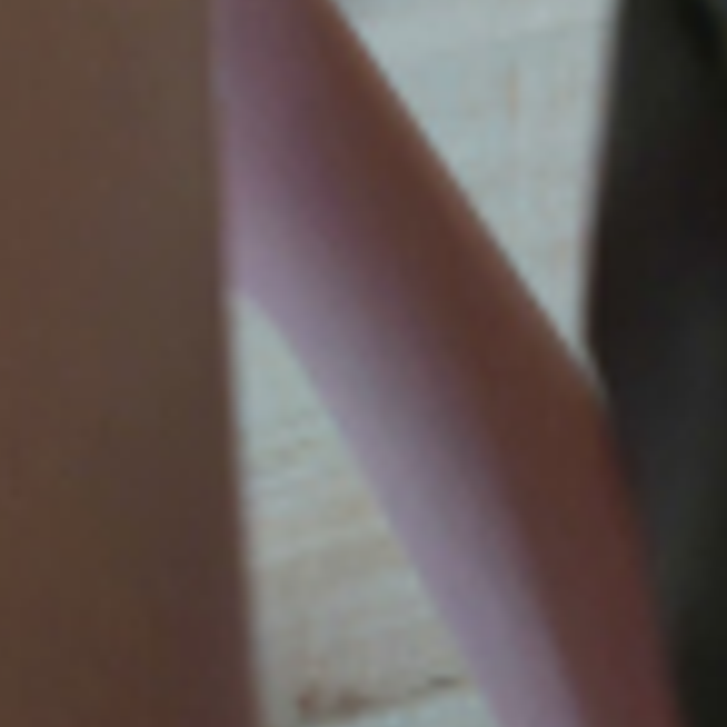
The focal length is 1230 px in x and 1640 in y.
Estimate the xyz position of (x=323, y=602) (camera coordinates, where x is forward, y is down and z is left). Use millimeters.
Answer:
(155, 23, 5)

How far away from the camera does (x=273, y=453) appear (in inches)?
5.63

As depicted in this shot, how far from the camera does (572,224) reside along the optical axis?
0.139 metres

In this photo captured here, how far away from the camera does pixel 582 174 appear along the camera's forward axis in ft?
0.447

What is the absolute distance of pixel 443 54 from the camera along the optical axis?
12.7 cm

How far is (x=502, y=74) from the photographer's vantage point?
0.129 m

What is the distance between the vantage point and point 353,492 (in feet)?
0.486

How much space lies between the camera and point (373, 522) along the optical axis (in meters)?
0.151

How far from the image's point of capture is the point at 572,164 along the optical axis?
135 millimetres

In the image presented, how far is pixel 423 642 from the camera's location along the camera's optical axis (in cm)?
16.1
